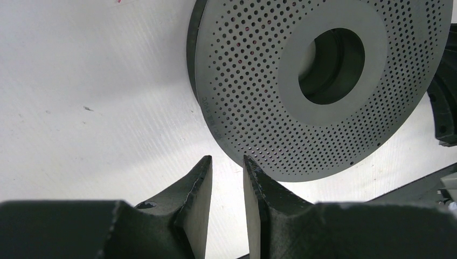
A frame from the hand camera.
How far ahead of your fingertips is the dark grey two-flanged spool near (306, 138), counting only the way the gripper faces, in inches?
1.7in.
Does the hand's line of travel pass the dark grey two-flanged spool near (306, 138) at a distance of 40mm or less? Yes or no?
No.
